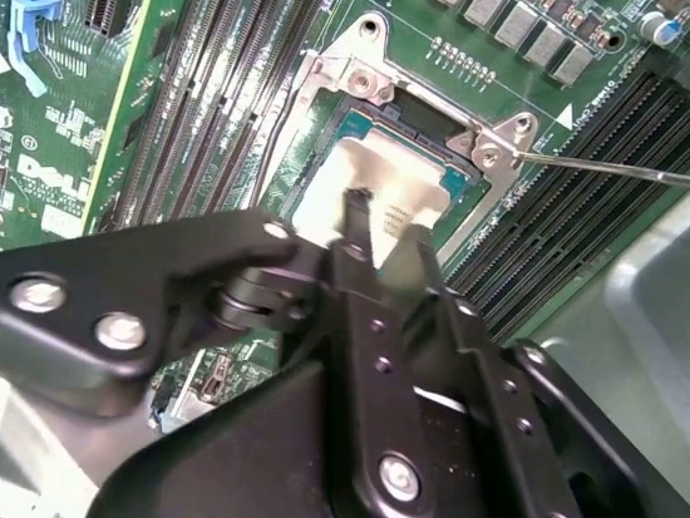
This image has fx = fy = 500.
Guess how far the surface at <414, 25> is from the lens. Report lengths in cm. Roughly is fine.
About 14cm.

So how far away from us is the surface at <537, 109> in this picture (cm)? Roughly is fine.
That's 15cm.

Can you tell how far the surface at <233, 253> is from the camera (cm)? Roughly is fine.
10cm.

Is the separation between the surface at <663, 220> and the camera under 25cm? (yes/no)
Yes

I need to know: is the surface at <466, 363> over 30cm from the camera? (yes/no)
No

